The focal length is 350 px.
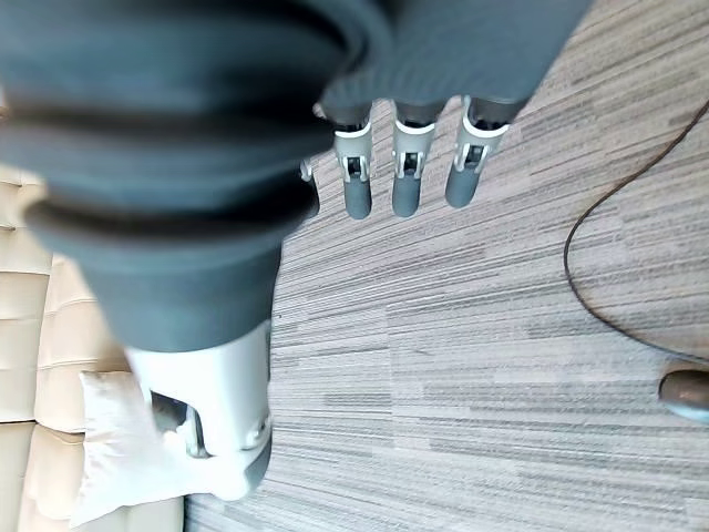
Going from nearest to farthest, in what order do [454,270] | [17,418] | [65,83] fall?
[65,83]
[454,270]
[17,418]

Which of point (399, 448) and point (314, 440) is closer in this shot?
point (399, 448)

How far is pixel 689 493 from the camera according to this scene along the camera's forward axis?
0.46 meters

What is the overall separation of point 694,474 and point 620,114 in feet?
1.78

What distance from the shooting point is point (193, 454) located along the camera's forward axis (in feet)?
0.35

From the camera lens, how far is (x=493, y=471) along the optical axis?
0.63m

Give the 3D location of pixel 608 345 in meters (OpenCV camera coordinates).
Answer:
(0.419, 0.093, 0.541)

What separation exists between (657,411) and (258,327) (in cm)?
65.5

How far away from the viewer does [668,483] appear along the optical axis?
0.48 m

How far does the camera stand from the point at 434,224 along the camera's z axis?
756 mm

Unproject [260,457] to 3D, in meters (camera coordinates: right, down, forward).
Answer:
(-0.025, 0.056, 0.114)

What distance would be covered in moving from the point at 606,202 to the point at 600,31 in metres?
0.30

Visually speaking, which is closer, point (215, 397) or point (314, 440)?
point (215, 397)

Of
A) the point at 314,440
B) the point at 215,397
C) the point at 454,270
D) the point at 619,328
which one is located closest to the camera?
the point at 215,397

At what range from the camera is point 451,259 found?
72.2 centimetres

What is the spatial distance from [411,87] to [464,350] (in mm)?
670

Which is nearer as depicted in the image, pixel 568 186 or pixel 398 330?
pixel 568 186

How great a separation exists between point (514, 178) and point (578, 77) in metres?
0.19

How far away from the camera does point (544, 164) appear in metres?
0.62

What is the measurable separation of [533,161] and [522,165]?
19 millimetres

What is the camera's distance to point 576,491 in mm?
545

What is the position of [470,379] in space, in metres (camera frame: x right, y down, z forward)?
(0.253, 0.182, 0.671)

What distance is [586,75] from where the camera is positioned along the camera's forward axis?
23.24 inches
